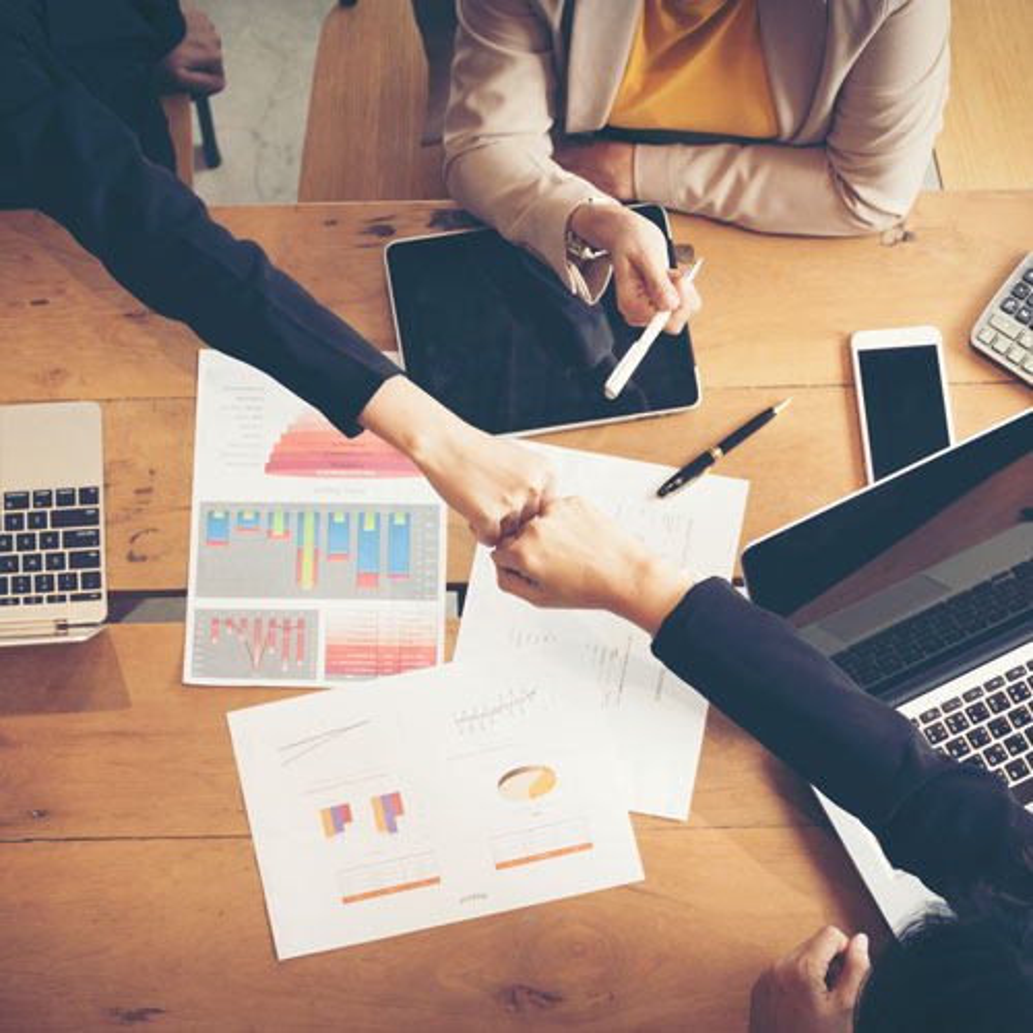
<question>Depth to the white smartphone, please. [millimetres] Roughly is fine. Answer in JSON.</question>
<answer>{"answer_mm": 1153}</answer>
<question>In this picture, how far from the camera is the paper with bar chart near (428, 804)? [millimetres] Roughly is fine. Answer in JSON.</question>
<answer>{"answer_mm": 1088}</answer>
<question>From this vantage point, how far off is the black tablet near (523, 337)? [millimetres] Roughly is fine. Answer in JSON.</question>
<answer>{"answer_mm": 1149}</answer>
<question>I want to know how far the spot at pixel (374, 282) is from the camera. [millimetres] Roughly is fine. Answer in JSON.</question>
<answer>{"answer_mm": 1175}</answer>
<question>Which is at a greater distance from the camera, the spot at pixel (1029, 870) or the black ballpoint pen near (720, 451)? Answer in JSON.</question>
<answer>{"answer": "black ballpoint pen near (720, 451)"}</answer>
